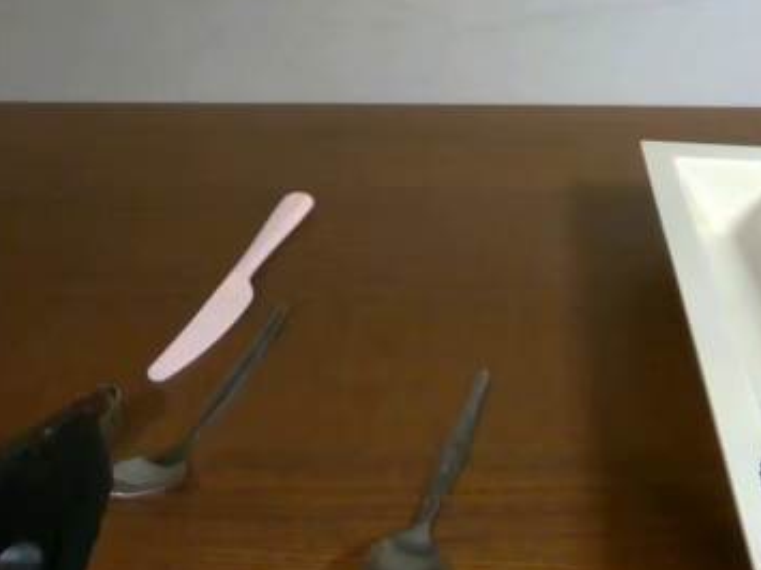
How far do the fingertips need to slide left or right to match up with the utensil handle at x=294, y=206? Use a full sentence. The sideways correction needed to align the end effector with the utensil handle at x=294, y=206 is 97 mm left.
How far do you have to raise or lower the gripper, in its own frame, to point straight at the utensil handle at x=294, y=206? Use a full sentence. The TCP, moving up or down in the tool frame to center on the utensil handle at x=294, y=206, needs to go 135 mm down.
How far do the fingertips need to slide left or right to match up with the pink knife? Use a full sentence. The sideways correction needed to align the end effector with the pink knife is 115 mm left.
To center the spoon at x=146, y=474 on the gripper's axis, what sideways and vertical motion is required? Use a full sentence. To center the spoon at x=146, y=474 on the tool axis, the gripper moves 119 mm left and 152 mm down.
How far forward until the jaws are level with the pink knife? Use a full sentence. The approach depth from the fingertips to the pink knife is about 246 mm.
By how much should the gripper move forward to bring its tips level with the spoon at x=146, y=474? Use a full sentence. To be level with the spoon at x=146, y=474, the gripper must still advance 131 mm.
